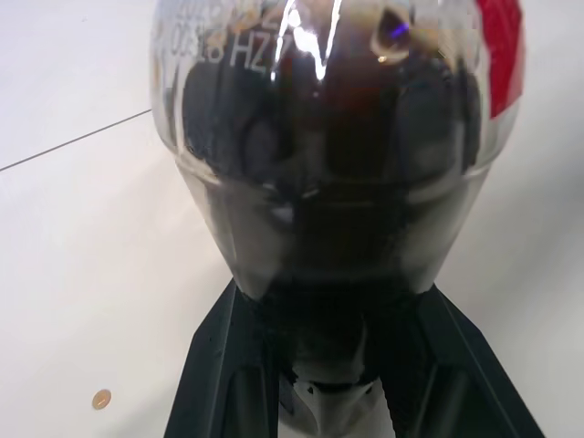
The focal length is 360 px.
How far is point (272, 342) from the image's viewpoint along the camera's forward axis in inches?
2.69

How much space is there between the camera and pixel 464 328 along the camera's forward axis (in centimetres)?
6.6

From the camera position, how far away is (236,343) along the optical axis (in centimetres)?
6.2

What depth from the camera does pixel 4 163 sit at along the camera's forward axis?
9.20 inches

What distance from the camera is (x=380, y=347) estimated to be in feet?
0.228

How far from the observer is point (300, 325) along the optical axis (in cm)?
6.3

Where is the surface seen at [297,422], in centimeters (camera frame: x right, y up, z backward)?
(0.1, -5.0, -8.8)

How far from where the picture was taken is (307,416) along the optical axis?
83 mm

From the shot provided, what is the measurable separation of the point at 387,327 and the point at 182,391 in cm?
3.7

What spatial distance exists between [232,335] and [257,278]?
11 millimetres

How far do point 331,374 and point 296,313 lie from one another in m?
0.018

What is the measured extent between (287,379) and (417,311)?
30 millimetres

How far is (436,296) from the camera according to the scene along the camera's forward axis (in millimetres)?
72

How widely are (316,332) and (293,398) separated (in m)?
0.025

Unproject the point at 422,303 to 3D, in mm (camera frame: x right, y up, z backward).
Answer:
(25, -16, -69)

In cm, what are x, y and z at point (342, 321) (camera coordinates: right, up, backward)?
(0.8, -1.7, -6.2)

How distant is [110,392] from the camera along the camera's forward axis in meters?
0.131
